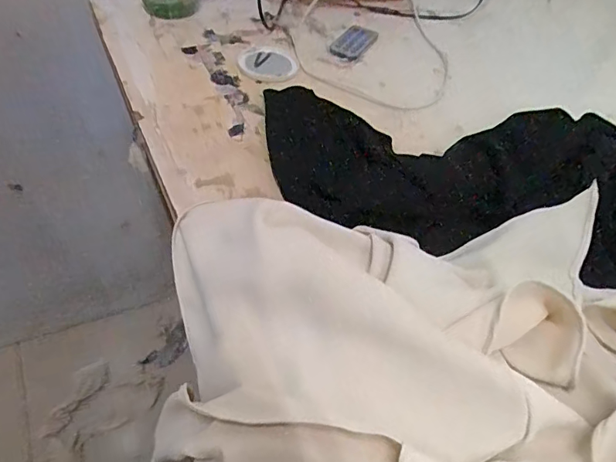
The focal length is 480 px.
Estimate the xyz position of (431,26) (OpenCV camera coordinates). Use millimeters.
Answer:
(183, -304, 713)

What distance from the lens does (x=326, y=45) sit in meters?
0.626

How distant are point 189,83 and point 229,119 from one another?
78mm

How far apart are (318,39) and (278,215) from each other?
0.363 meters

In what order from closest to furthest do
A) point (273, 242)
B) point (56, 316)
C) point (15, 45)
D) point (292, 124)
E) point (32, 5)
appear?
point (273, 242) → point (292, 124) → point (32, 5) → point (15, 45) → point (56, 316)

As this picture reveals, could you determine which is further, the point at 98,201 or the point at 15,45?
the point at 98,201

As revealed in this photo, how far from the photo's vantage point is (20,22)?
64.5 centimetres

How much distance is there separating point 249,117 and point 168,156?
98 mm

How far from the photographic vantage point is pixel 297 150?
18.67 inches

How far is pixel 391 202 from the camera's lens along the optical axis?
1.440ft

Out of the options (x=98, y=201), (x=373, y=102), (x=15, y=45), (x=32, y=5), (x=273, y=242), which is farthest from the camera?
(x=98, y=201)

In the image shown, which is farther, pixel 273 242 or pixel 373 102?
pixel 373 102

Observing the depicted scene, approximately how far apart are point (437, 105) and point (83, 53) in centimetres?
51.5

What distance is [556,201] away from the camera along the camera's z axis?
0.444 meters

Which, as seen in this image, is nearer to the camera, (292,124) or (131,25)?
(292,124)

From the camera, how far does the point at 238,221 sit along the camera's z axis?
373 millimetres

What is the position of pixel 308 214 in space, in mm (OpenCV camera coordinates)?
(0, -13, 376)

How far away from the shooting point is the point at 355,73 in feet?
1.946

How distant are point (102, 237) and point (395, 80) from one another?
2.503 ft

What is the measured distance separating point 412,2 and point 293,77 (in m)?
0.292

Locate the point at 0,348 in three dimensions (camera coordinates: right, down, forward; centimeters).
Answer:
(-69.6, 26.5, 107.6)

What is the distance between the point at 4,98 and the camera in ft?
2.547

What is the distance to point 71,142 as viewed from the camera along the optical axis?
882 mm
